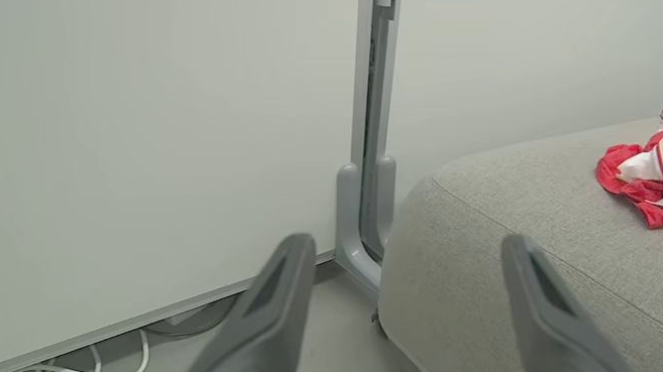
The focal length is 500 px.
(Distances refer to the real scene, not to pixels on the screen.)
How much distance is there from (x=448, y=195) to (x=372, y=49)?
329 millimetres

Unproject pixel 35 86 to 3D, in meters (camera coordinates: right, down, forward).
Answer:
(-0.298, -0.102, 0.564)

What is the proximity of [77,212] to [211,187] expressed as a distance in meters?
0.158

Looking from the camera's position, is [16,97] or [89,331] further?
[89,331]

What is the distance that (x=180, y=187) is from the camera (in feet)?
2.254

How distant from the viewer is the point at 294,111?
0.730 metres

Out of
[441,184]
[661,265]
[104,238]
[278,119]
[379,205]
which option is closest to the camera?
[661,265]

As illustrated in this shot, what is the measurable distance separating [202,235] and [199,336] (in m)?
0.183

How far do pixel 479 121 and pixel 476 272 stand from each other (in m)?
0.548

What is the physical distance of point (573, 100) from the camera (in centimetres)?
107.5

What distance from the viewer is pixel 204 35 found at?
62.9 cm

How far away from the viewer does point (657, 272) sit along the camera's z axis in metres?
0.353

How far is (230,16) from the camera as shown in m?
0.634

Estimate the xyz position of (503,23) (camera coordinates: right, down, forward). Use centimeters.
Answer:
(30.9, -29.6, 86.4)

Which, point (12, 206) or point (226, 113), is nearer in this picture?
point (12, 206)

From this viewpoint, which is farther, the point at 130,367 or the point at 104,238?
the point at 130,367

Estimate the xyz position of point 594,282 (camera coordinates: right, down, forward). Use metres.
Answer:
(0.216, 0.080, 0.372)

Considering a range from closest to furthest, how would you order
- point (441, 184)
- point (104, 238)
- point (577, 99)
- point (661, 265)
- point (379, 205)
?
point (661, 265), point (441, 184), point (104, 238), point (379, 205), point (577, 99)

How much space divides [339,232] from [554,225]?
482 millimetres

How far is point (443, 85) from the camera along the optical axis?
860 millimetres

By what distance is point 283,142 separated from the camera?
2.433 ft

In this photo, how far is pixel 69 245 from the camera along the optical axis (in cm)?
64.5

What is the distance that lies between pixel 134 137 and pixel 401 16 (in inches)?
16.25
